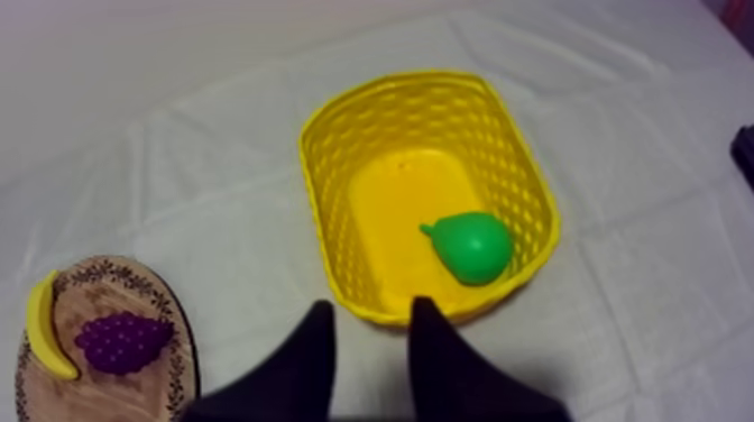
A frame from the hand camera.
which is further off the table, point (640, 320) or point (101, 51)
point (101, 51)

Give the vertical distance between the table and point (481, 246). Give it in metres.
about 0.049 metres

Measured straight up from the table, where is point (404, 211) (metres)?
about 0.000 metres

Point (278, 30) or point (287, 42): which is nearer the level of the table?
point (287, 42)

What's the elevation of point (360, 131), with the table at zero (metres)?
about 0.056 metres

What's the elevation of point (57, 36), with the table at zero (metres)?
about 0.179 metres

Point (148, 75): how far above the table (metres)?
about 0.054 metres

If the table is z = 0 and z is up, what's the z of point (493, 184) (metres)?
about 0.026 metres

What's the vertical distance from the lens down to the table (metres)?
about 0.395 metres

